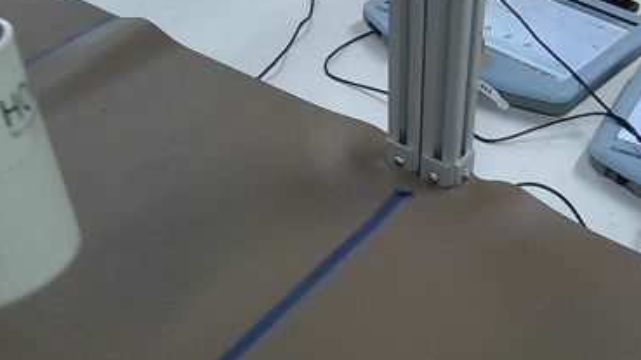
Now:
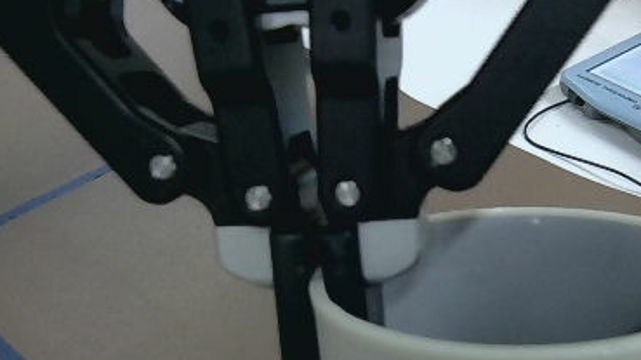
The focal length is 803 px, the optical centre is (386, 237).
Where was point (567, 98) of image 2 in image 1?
[370, 29]
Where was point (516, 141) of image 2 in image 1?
[312, 74]
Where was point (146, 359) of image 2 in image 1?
out of view
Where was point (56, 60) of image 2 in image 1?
out of view
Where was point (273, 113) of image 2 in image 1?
out of view
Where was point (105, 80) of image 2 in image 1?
out of view
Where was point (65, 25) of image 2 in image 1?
out of view
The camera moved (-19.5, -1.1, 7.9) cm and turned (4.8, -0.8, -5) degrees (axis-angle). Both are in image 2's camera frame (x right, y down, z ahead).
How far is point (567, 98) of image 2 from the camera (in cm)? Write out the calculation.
Same point in image 1: (370, 29)
Lens distortion: small
Corrected for the turn = (370, 29) rotated by (-4.8, 0.8, 5) degrees = (396, 99)
Parallax in x = 396 - 567 = -171 px
Pixels from centre = 396 - 386 = 10 px
Depth = (focal length * move right - pixels from centre * move ahead) / parallax = (803 * (-19.5) - 10 * 7.9) / (-171) = (-15658.5 - 79) / (-171) = -15737.5 / (-171) = 92.0 cm
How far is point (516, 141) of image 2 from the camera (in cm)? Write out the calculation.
Same point in image 1: (312, 74)
Lens distortion: small
Corrected for the turn = (312, 74) rotated by (-4.8, 0.8, 5) degrees = (336, 138)
Parallax in x = 336 - 516 = -180 px
Pixels from centre = 336 - 386 = -50 px
Depth = (focal length * move right - pixels from centre * move ahead) / parallax = (803 * (-19.5) - (-50) * 7.9) / (-180) = (-15658.5 - (-395)) / (-180) = -15263.5 / (-180) = 84.8 cm
